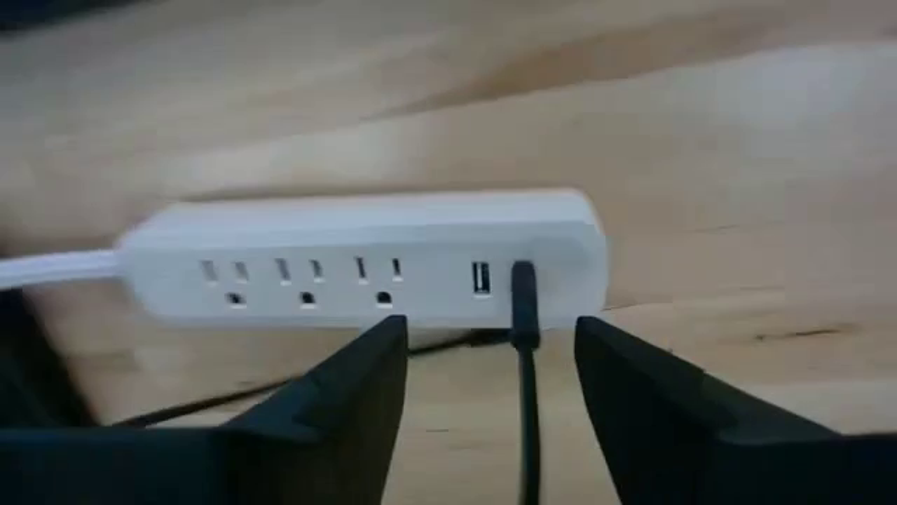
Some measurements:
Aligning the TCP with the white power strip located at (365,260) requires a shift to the left.
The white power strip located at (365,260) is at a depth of 16 centimetres.
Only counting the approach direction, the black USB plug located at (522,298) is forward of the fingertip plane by 4 centimetres.
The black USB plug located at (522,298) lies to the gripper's right.
